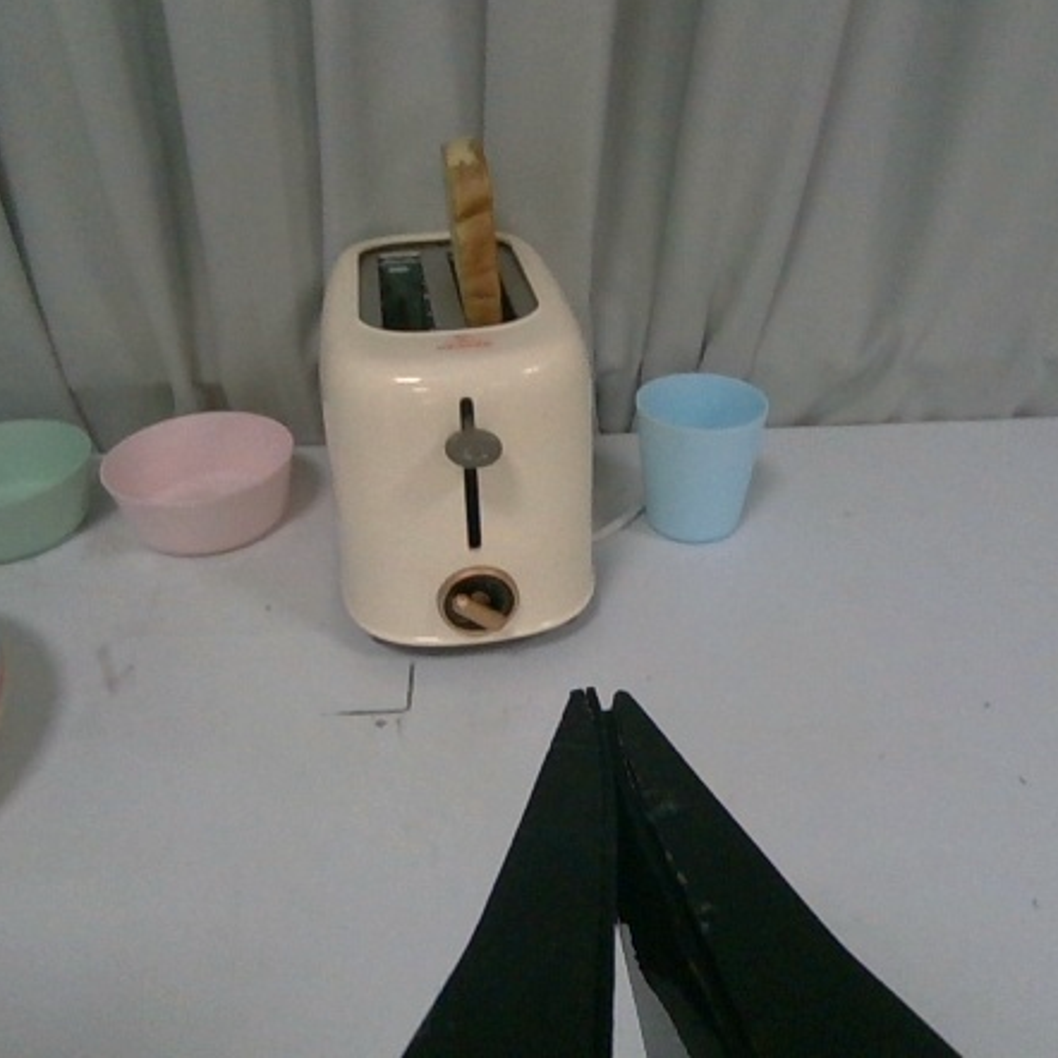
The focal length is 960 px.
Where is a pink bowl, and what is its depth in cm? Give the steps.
Location: (230, 460)
Edge pixels: (104, 483), (288, 483)
Span in pixels = 288 - 104 = 184 px
Actual span ≈ 11.4 cm
Distance from the camera = focal length * actual span / span in pixels = 960 * 11.4 / 184 = 59.5 cm
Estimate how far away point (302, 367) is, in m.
0.641
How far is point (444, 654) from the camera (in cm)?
49.4
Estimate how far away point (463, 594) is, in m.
0.456
